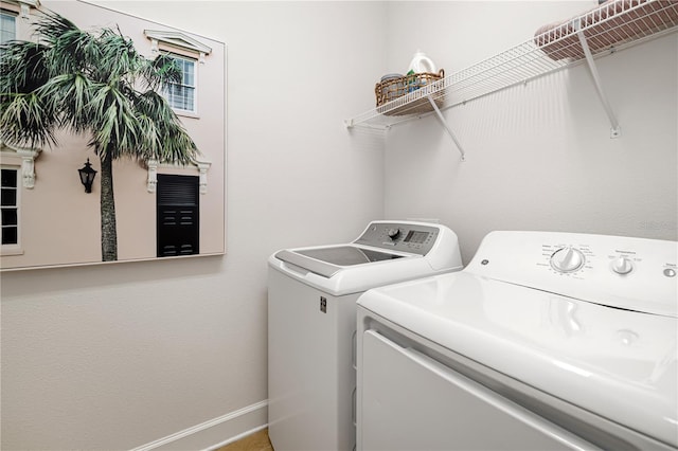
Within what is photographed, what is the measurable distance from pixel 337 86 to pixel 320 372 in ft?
5.20

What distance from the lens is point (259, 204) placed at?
1.65 m

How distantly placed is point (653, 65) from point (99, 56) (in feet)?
6.52

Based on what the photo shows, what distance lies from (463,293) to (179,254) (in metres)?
1.21

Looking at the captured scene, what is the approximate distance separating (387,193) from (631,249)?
4.41 ft

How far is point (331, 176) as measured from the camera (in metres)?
1.89

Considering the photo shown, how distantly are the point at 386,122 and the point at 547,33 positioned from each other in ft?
3.44

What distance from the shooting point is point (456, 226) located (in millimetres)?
1646

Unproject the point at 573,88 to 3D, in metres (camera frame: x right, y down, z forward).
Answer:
(0.89, -0.52, 1.19)

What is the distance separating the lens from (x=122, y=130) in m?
1.28

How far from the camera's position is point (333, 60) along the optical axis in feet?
6.18

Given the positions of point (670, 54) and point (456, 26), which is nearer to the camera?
point (670, 54)

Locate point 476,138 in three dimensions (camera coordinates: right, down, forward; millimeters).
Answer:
(678, -432, 1544)

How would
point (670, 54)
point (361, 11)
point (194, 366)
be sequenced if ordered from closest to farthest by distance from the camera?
point (670, 54)
point (194, 366)
point (361, 11)

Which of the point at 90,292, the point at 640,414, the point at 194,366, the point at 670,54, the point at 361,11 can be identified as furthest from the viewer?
the point at 361,11

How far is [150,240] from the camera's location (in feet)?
4.47

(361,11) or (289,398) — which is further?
(361,11)

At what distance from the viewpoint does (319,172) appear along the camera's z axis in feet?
6.03

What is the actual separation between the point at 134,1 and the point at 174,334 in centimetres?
147

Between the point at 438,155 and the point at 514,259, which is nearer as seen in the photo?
the point at 514,259

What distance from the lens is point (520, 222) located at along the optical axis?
4.49 ft

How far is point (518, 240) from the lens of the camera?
1.14 metres

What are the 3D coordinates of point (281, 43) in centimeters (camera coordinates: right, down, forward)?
(-31, -98, 169)
